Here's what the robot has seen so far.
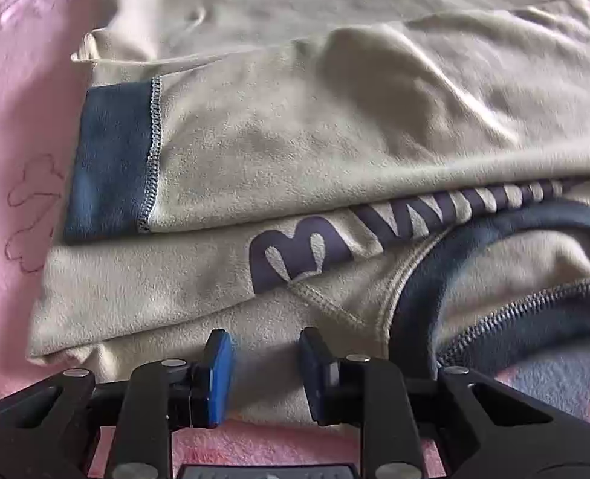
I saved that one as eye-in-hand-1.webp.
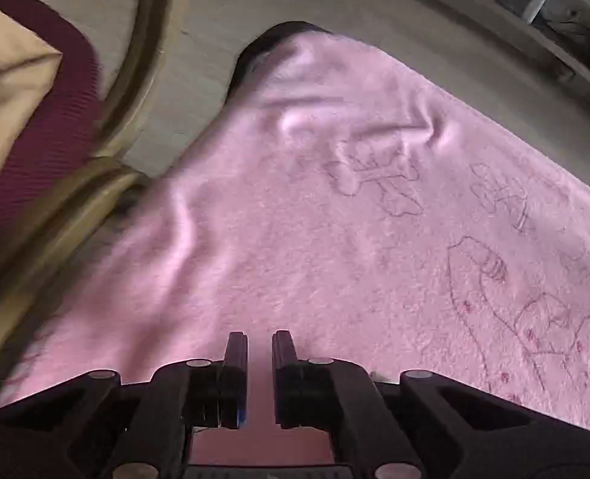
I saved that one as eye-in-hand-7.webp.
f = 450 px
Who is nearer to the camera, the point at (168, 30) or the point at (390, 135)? the point at (168, 30)
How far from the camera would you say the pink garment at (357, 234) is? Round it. around 27 centimeters
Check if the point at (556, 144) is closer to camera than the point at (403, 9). yes
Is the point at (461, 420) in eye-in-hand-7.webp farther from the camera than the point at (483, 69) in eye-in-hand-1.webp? no
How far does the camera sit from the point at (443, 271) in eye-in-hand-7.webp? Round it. around 28 centimeters
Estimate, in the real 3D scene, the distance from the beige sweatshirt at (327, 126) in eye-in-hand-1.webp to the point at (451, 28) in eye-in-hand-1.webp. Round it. around 12 centimeters
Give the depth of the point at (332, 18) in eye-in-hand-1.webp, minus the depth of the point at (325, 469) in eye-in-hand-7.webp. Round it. 20 centimeters
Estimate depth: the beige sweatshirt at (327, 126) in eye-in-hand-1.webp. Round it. around 21 centimeters
